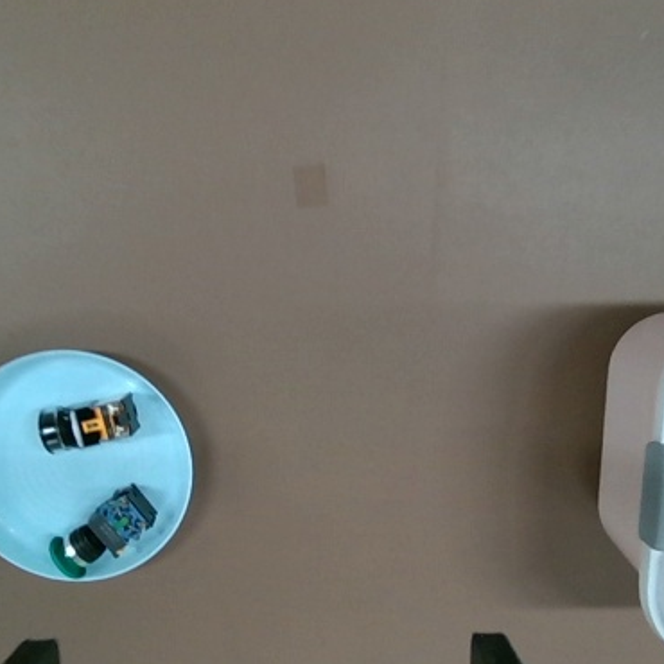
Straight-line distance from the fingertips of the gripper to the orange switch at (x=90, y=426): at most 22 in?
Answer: yes
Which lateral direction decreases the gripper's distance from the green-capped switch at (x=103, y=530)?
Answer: left
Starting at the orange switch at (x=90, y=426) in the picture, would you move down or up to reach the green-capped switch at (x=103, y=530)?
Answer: down
